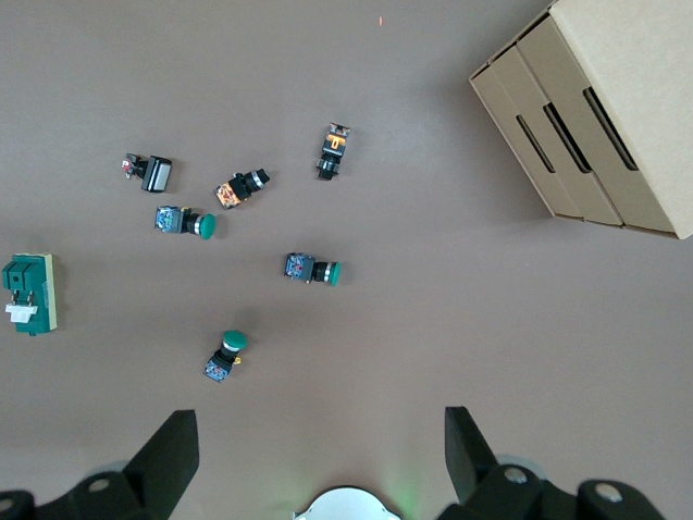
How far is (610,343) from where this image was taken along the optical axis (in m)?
0.67

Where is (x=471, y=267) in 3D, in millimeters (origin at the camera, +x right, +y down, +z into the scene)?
(193, 11, 647)

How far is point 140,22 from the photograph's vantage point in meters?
0.59

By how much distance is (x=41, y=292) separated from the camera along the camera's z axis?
63.2 centimetres

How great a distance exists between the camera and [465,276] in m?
0.65

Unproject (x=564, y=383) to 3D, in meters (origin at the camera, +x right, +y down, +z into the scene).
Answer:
(0.357, 0.203, 0.682)

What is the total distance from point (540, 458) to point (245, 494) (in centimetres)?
51.1

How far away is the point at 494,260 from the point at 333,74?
14.33 inches

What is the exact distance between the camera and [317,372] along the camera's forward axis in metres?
0.68

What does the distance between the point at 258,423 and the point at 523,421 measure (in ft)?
1.45

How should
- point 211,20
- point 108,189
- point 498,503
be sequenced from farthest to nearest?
point 108,189 > point 211,20 > point 498,503

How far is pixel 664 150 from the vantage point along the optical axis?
0.37 meters

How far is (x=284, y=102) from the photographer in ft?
1.98

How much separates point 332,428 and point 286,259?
0.29 m

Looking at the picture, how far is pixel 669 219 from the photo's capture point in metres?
0.38

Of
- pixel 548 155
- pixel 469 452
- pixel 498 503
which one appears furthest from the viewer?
pixel 548 155

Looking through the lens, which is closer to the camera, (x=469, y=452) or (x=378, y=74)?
(x=469, y=452)

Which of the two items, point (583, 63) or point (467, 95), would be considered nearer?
point (583, 63)

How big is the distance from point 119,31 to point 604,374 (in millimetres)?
903

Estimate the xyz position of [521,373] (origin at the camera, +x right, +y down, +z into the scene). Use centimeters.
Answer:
(28.5, 18.5, 67.9)

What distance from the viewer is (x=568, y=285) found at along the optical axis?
65.0cm

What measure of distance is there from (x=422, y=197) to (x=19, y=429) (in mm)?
768
